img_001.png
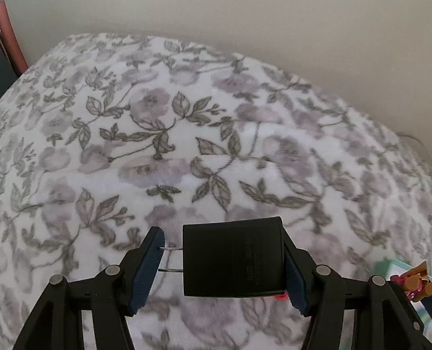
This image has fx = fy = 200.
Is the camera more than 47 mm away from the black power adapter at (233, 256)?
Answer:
Yes
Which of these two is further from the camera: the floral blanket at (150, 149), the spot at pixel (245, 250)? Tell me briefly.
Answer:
I'd go with the floral blanket at (150, 149).
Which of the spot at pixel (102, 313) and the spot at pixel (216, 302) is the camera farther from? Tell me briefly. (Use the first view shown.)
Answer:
the spot at pixel (216, 302)
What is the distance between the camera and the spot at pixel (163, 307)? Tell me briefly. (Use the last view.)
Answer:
165 mm from the camera.
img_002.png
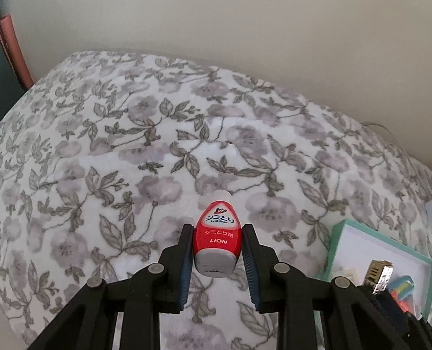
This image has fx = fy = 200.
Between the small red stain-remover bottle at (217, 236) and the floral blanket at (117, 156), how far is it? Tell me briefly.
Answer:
~244 mm
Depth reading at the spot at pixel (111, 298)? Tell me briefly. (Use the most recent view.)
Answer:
Roughly 63 mm from the viewpoint.
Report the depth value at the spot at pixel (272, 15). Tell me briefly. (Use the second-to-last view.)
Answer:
Approximately 273 mm.
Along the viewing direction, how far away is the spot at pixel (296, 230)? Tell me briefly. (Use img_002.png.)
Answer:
Estimated at 258 mm.
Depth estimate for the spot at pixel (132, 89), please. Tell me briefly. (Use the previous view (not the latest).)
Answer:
289 mm.
